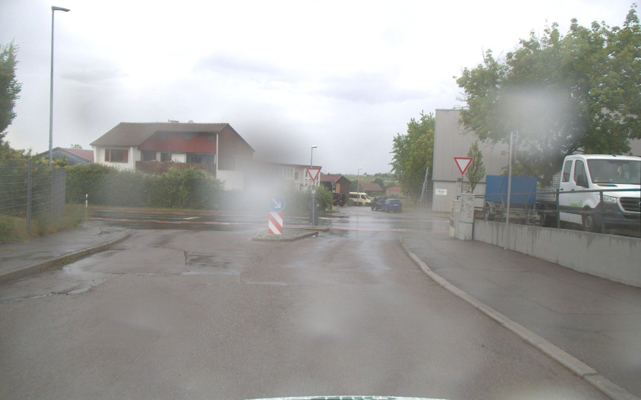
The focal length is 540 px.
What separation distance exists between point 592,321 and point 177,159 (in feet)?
185

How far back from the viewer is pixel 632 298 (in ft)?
26.6

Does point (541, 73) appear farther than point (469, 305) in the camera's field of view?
Yes

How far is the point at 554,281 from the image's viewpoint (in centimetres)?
973

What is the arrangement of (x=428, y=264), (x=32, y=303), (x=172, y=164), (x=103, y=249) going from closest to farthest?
1. (x=32, y=303)
2. (x=428, y=264)
3. (x=103, y=249)
4. (x=172, y=164)

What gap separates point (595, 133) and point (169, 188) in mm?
36496

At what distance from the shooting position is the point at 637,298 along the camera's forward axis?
26.5 ft

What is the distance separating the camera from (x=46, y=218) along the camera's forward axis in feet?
52.9

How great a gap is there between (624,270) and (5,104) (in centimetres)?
1754

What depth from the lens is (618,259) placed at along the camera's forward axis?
9.71 m

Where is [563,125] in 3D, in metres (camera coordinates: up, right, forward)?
(2.85, 9.91, 22.46)

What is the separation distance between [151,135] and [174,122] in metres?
5.80

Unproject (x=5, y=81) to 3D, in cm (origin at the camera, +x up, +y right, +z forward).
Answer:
(350, -1015, 1708)

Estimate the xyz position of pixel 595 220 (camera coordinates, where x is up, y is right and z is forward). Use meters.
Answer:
(-0.61, 7.39, 14.79)

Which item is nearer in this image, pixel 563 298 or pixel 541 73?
pixel 563 298

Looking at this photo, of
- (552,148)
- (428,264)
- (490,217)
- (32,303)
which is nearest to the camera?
(32,303)

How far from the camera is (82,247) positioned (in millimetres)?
13597

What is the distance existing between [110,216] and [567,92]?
40472 millimetres

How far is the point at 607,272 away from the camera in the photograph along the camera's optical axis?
10044mm

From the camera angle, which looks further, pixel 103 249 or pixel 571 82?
pixel 571 82

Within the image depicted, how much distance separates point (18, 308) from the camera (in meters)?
7.10

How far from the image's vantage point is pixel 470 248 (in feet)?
50.1

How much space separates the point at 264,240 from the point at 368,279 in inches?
364
